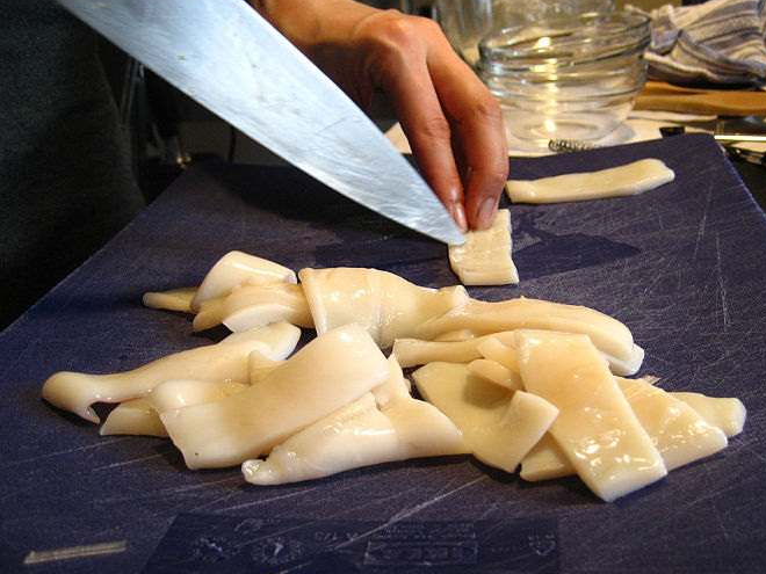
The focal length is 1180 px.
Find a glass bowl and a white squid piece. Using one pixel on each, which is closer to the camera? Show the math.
Glass bowl: pixel (566, 75), depth ≈ 72.5 cm
White squid piece: pixel (170, 368), depth ≈ 50.7 cm
Comparison: 50.7 < 72.5
Closer: white squid piece
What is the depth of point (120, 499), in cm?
46.2
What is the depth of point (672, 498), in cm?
44.5
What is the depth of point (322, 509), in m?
0.455
